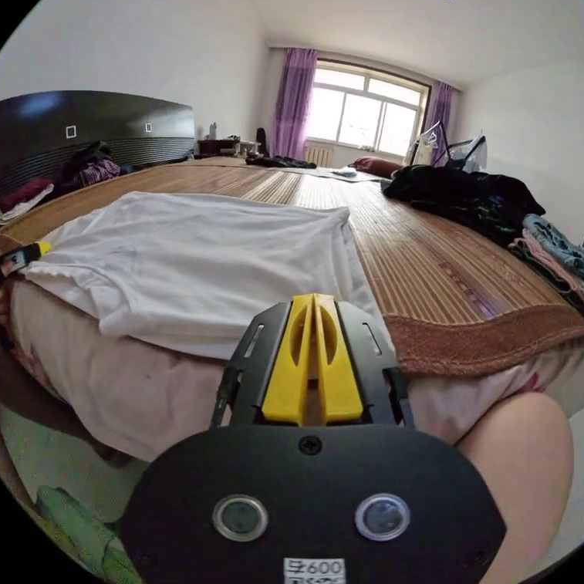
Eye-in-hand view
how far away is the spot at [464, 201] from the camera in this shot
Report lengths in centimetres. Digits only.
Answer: 67.0
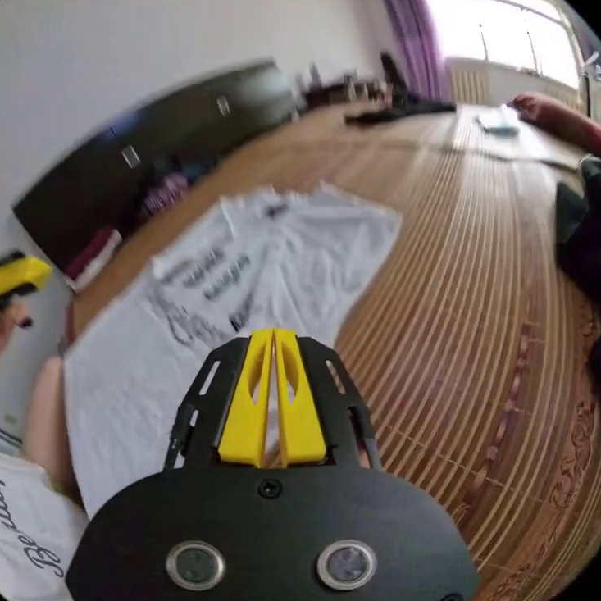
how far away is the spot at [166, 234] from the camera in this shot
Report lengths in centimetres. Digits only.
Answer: 82.9
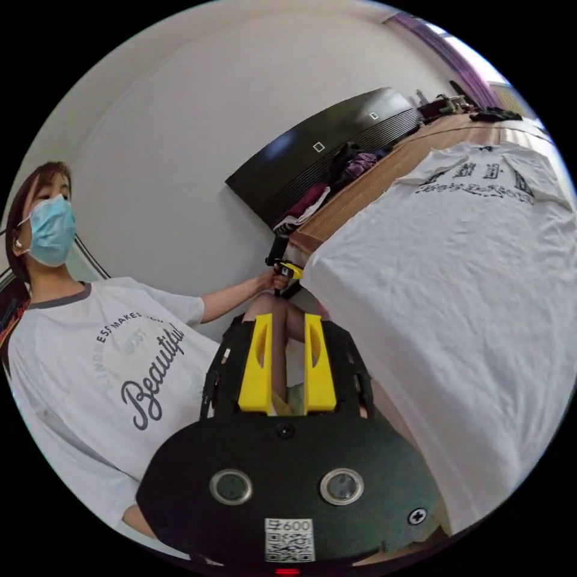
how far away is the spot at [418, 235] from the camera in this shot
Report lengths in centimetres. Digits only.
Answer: 28.2
